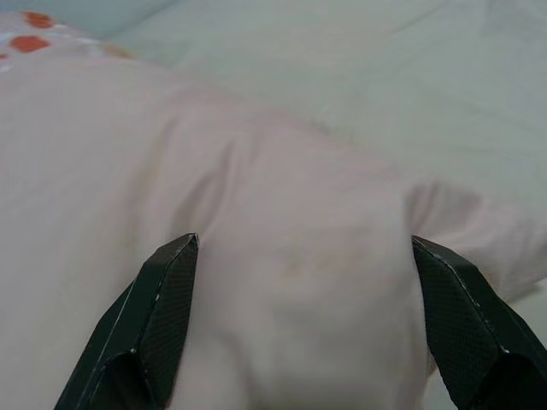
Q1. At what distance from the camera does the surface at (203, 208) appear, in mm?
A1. Looks like 122 mm.

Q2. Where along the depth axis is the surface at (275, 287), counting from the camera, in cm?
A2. The depth is 9.9 cm.

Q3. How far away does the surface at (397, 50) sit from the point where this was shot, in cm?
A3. Estimated at 34.1 cm.

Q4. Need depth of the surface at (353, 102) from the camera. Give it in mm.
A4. Close to 301 mm.

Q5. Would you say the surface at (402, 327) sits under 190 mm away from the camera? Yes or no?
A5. Yes.

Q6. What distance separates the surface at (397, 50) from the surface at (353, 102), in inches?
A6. ~3.6 in

